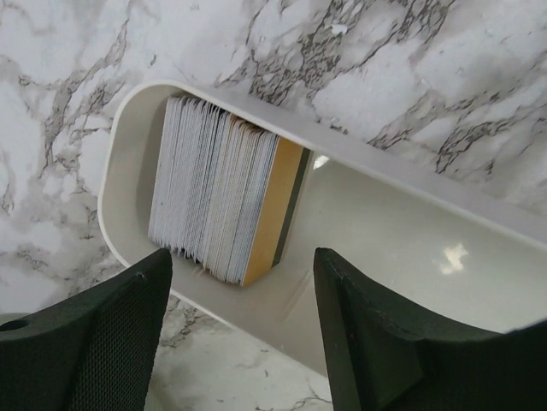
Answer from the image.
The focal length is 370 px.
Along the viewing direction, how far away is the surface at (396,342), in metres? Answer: About 0.064 m
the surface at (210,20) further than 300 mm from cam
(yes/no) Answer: No
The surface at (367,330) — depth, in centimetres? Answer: About 8.1 cm
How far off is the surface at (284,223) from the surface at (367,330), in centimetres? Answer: About 15.0 cm
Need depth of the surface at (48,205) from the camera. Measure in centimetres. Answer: About 31.8 cm
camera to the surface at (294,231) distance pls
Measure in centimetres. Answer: About 24.4 cm
